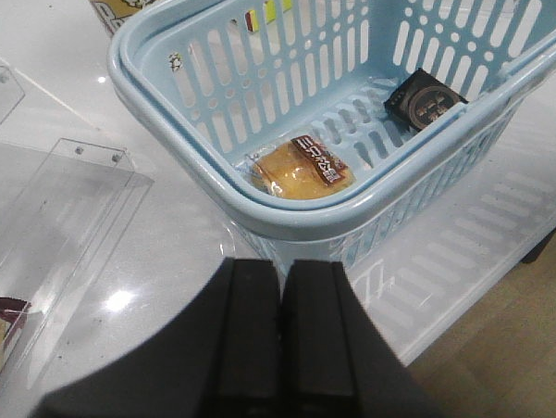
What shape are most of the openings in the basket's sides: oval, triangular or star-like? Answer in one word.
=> Oval
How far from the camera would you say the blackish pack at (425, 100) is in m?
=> Approximately 0.456m.
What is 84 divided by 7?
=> It is 12
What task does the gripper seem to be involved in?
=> It seems to be picking or placing small packaged items at a container.
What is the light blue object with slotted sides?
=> It is a plastic basket.
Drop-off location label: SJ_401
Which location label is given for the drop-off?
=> The drop-off location label is SJ_401.
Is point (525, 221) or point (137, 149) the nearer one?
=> Point (525, 221).
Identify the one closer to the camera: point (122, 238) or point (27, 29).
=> Point (122, 238).
